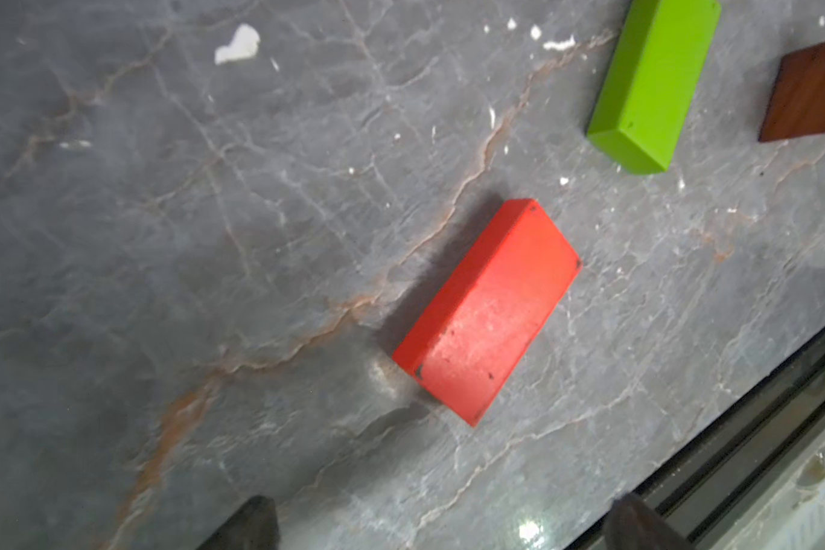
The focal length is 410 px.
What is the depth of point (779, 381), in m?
0.221
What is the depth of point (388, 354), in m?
0.121
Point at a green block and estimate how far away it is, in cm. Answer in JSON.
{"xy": [675, 11], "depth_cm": 13.7}
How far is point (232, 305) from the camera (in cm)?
10.1
